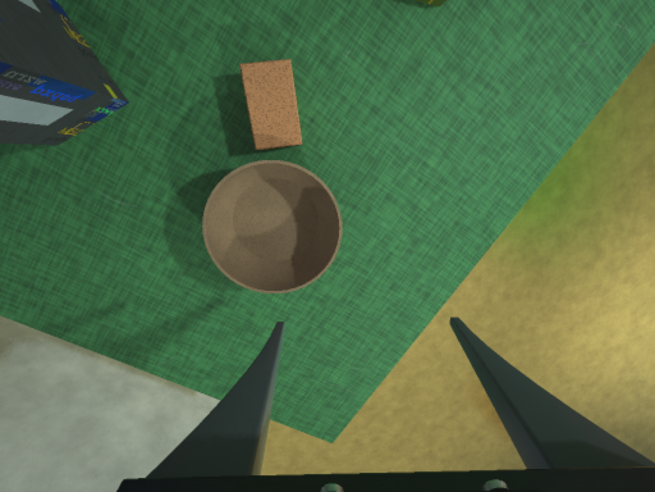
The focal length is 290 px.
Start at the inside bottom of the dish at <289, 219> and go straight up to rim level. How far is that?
3.0 centimetres.
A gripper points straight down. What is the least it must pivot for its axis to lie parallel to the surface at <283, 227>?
90°.
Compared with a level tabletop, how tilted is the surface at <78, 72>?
90°.
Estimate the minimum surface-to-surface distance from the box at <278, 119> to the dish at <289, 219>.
0.8 centimetres.
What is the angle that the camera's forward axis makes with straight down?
19°.
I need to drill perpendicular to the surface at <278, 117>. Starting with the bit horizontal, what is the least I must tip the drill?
90°.
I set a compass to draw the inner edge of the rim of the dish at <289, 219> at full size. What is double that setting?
8.9 centimetres.
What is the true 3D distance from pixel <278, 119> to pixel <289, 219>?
7.2 centimetres.
